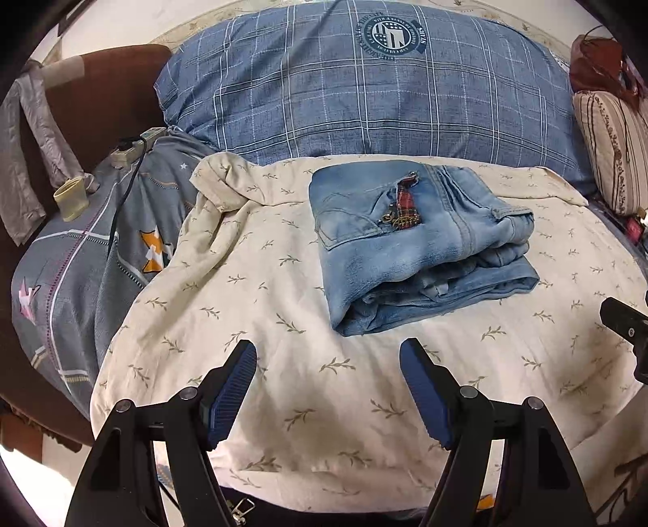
What's nearer the camera in this picture, the spot at pixel (502, 383) or the spot at pixel (470, 347)?
Answer:
The spot at pixel (502, 383).
What's the camera's distance to the spot at pixel (463, 195) (centimeters)?
Answer:
About 25.2 centimeters.
What's the distance between the spot at pixel (502, 383) and the spot at pixel (463, 195) (centimeters)?
Answer:
About 21.0 centimeters.
In three-dimensional space, how far apart are the spot at pixel (152, 241) and the spot at pixel (470, 347) (centimeters)?
Answer:
About 46.5 centimeters.
How far back from the lens is the spot at pixel (387, 421) (centimeters)?
Answer:
About 17.1 centimeters.
